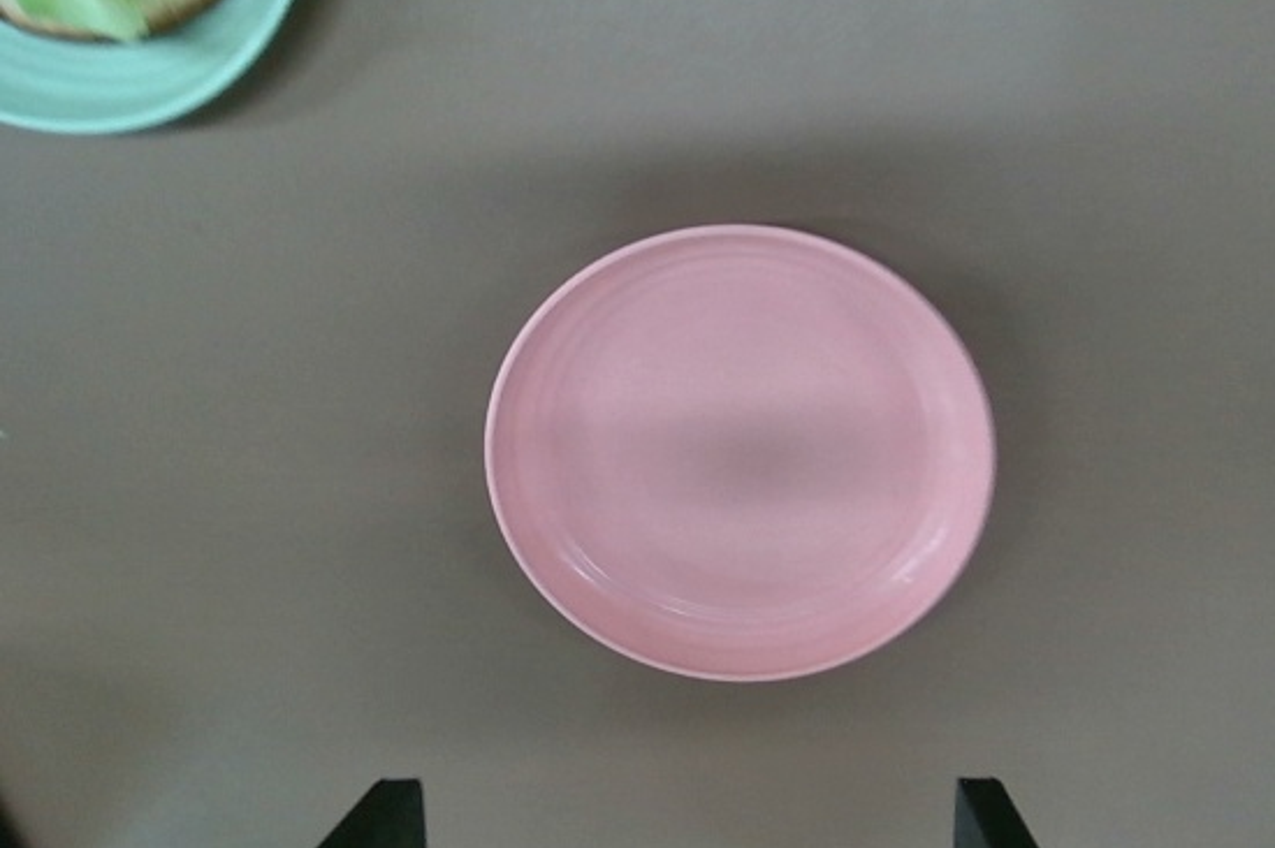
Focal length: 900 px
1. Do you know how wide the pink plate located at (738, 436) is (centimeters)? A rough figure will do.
20 centimeters
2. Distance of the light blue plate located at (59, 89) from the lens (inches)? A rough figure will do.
12 inches
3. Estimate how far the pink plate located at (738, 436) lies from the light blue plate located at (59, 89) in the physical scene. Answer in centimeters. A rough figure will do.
27 centimeters
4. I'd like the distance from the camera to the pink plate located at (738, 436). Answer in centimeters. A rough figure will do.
37 centimeters
